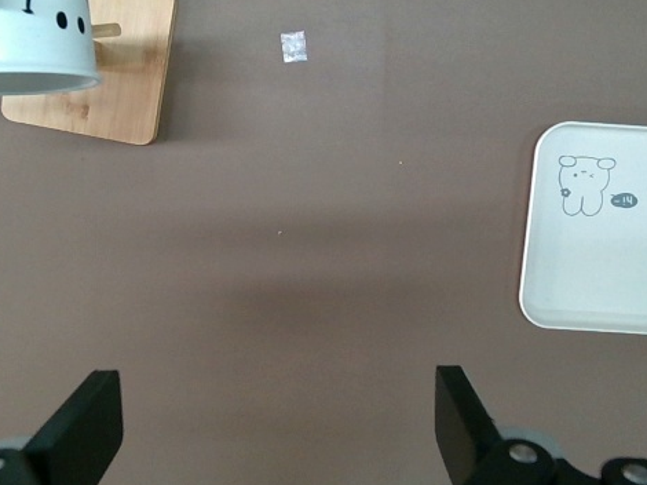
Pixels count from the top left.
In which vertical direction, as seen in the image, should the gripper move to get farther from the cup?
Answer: Down.
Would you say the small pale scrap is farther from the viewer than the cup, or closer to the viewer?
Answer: Farther.
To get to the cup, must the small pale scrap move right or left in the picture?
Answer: Left.
